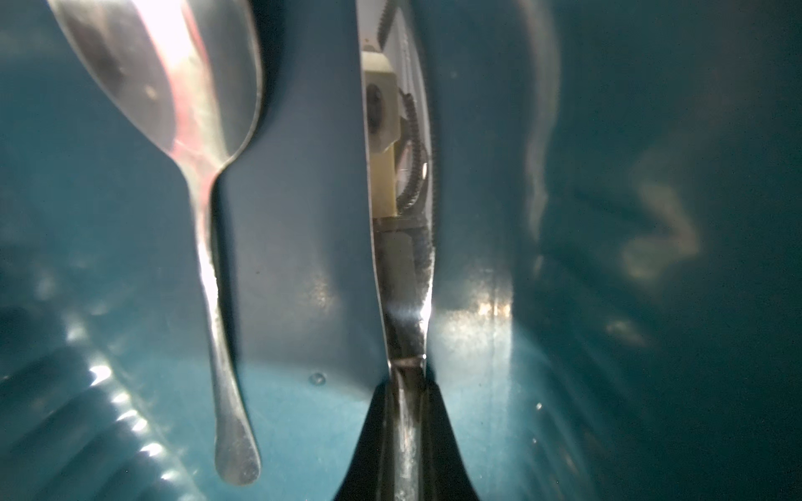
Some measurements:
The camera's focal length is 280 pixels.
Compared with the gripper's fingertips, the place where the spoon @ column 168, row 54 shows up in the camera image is higher.
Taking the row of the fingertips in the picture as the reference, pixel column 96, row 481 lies below it.
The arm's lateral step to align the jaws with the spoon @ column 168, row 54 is 4.5cm to the left.
